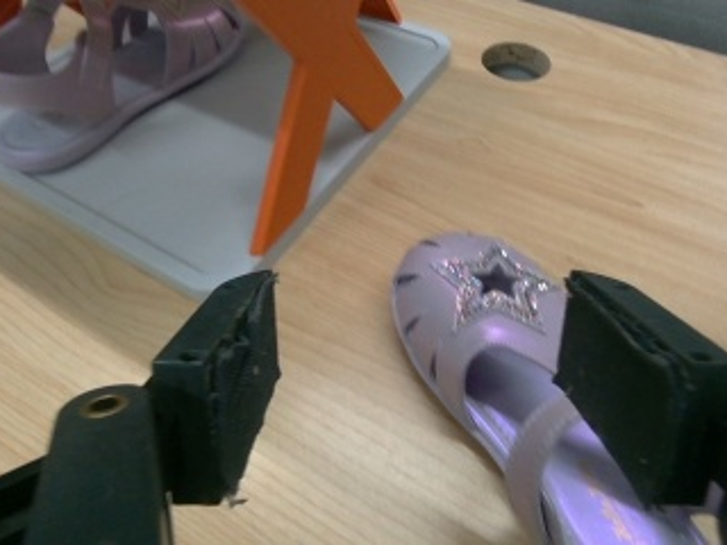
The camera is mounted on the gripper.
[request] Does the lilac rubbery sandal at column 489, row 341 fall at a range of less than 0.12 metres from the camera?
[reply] no
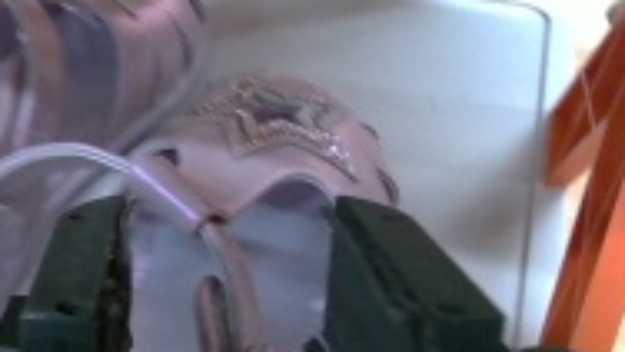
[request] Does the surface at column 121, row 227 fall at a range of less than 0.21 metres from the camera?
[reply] yes
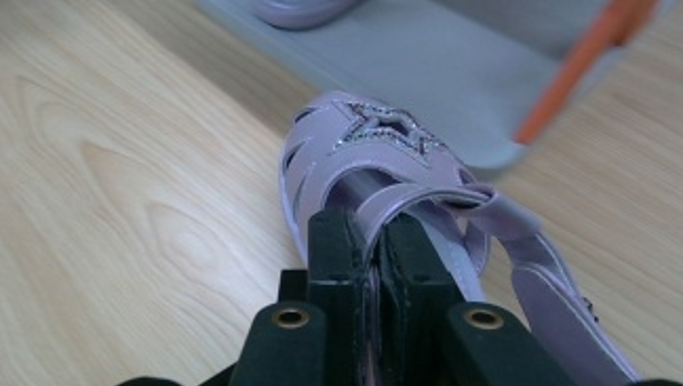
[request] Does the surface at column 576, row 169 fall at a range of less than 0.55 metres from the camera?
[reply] yes
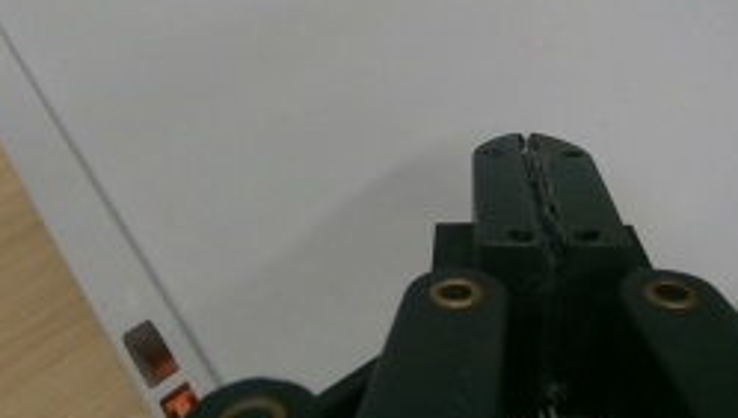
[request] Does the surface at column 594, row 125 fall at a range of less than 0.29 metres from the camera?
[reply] yes
